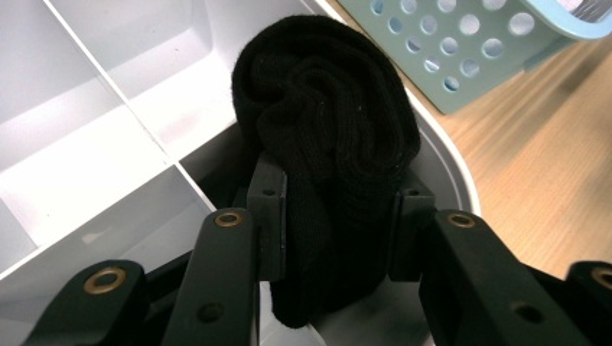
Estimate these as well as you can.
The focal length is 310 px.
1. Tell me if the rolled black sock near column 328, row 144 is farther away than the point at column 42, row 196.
nope
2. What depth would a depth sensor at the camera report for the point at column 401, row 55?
7.2in
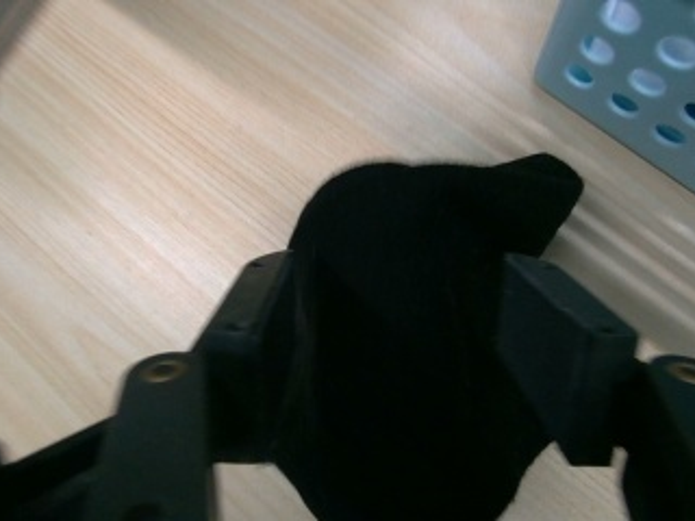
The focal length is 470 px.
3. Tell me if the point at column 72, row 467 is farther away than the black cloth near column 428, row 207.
nope
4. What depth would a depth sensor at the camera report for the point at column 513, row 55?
6.3in
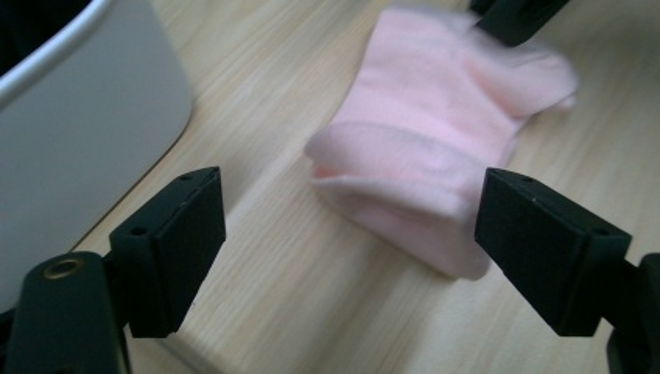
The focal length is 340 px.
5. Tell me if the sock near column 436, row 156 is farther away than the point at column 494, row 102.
nope
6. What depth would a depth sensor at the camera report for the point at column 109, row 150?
5.1in
